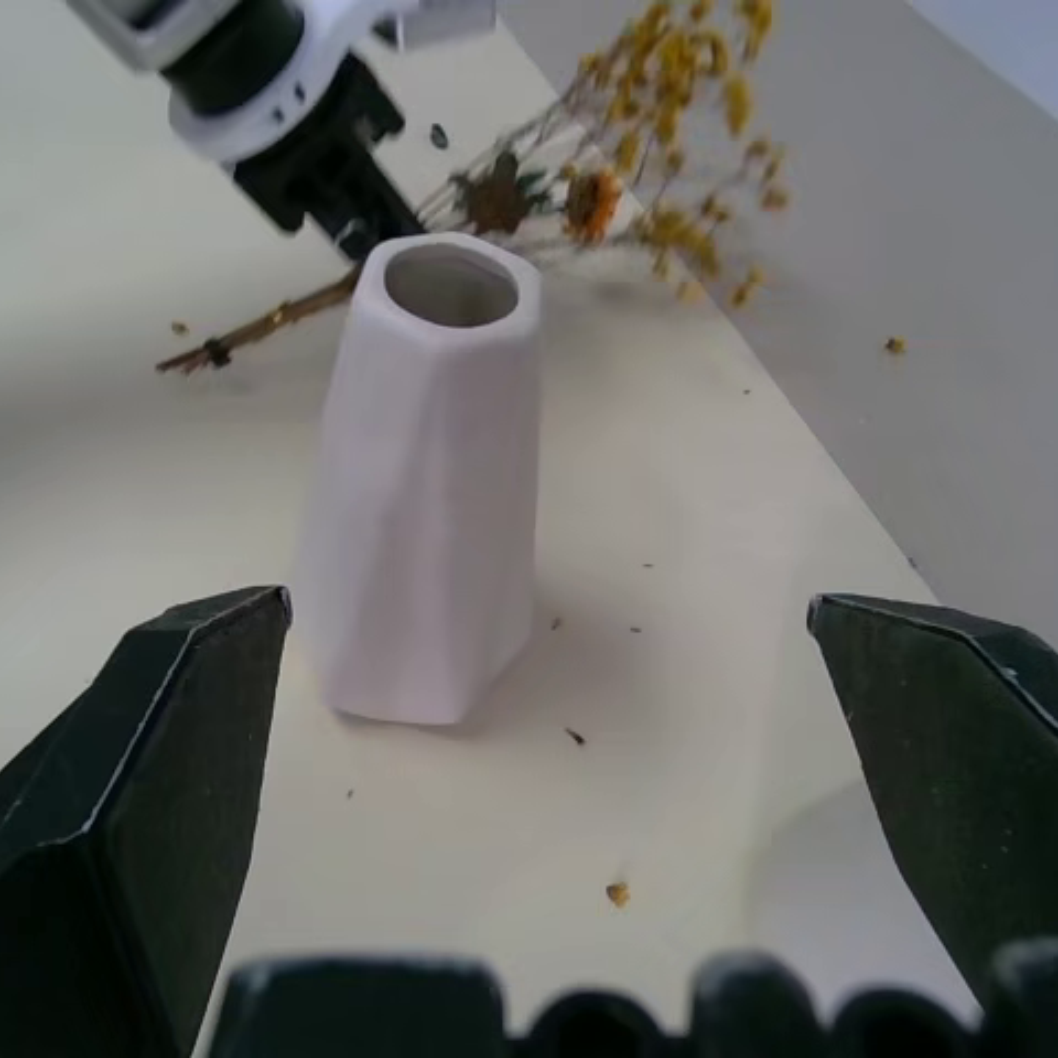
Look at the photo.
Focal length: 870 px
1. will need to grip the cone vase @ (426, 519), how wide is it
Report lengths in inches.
2.2
